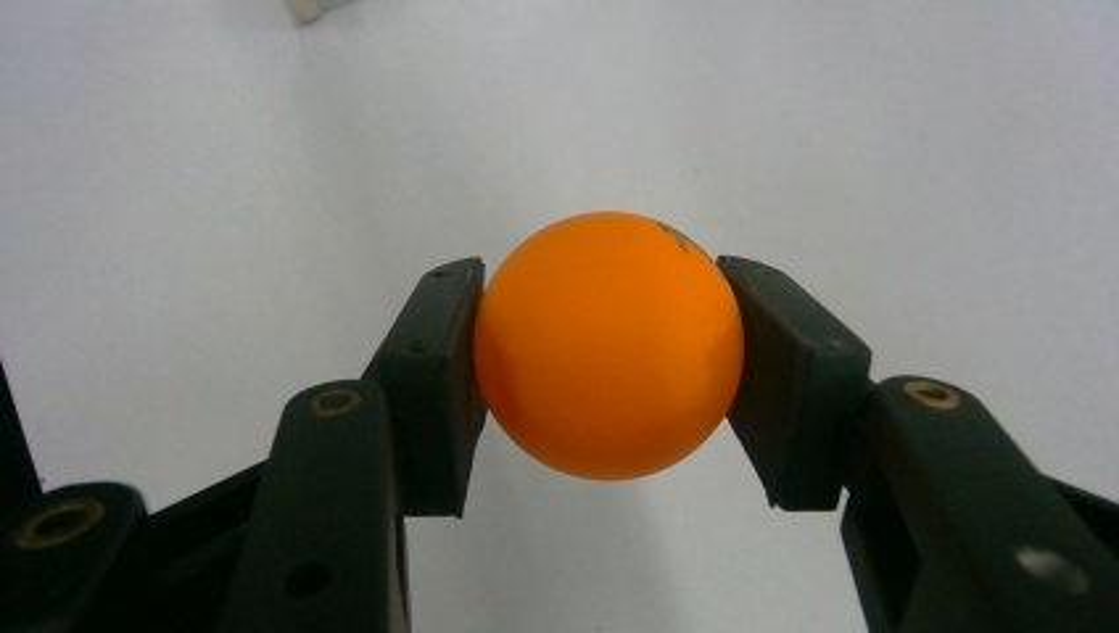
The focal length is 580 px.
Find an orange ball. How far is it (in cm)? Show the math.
Location: (610, 338)
Edges: (488, 286), (726, 405)
Size in the image = sqrt((726 - 488)**2 + (405 - 286)**2) = 266 px
Physical size ~ 4.2 cm
Depth = focal length * physical size / size in the image = 580 * 4.2 / 266 = 9.2 cm
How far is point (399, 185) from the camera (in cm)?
22.3
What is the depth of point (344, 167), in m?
0.225
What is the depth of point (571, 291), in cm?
8.6
